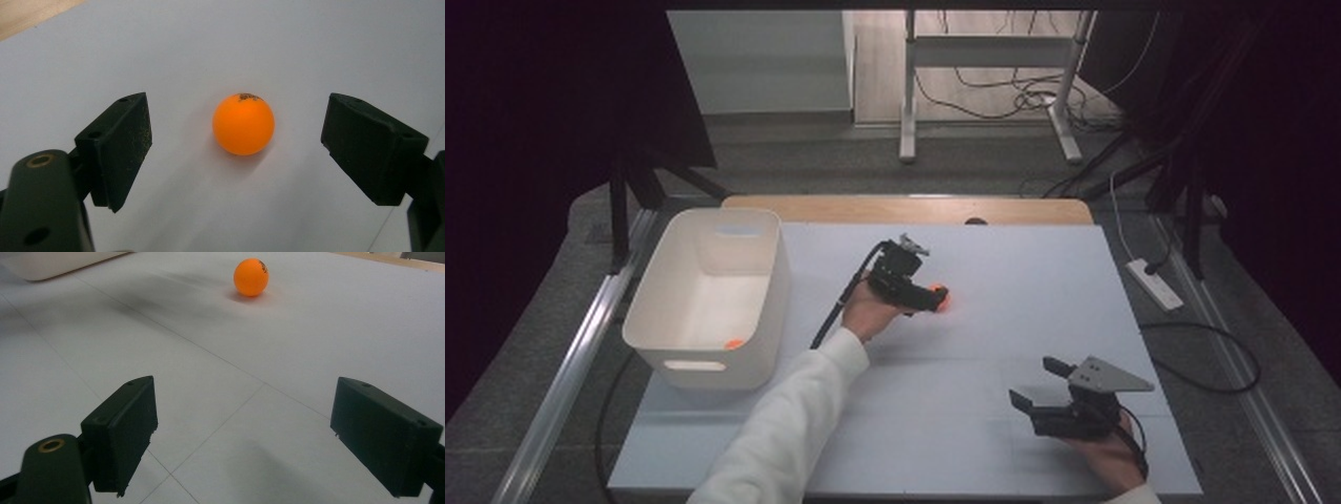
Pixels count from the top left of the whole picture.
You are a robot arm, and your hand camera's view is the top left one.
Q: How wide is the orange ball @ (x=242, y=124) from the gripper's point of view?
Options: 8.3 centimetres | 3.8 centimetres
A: 3.8 centimetres
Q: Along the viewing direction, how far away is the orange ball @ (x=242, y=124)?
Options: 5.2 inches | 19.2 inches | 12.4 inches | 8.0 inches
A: 5.2 inches
